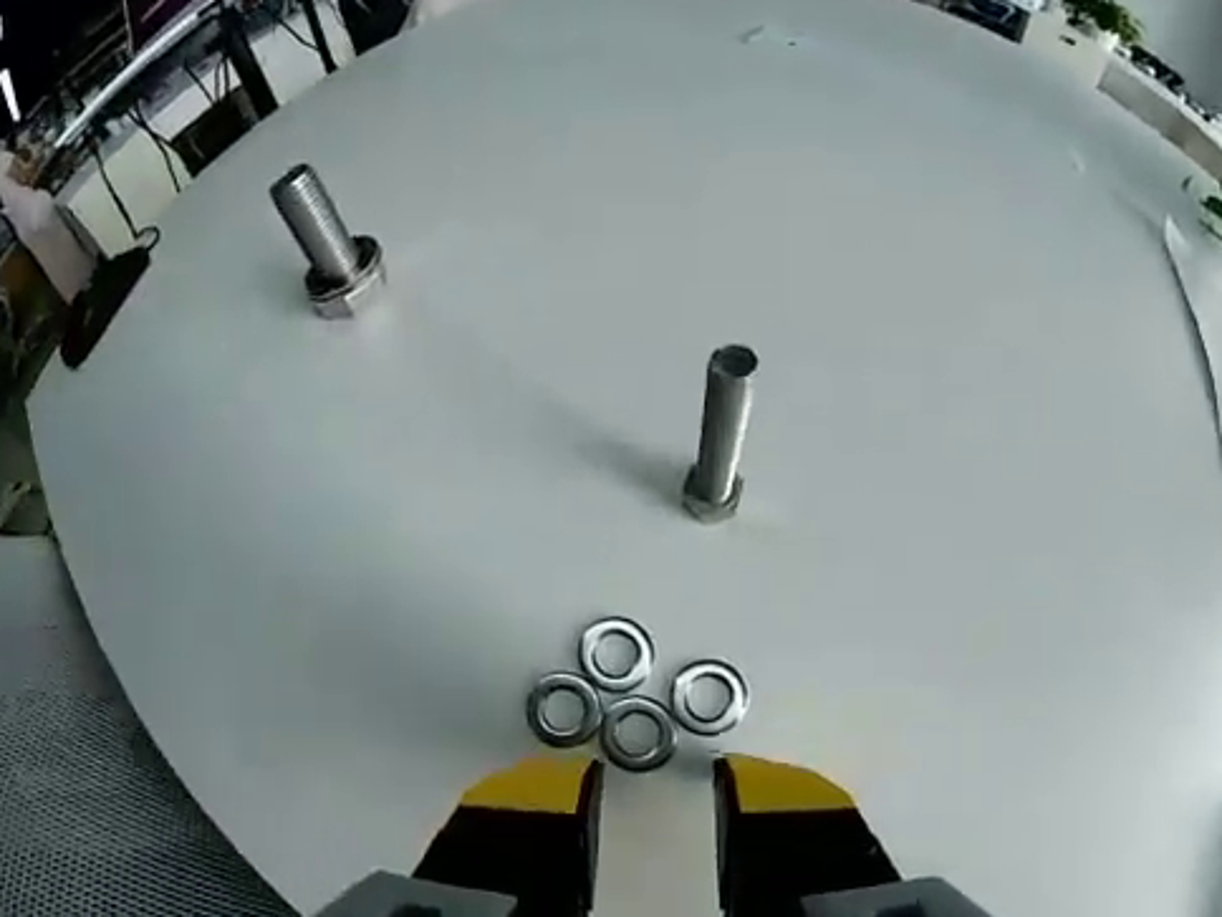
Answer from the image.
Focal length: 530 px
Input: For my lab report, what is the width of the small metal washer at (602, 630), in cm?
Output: approx. 1.9cm
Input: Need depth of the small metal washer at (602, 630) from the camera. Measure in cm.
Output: approx. 13.5cm
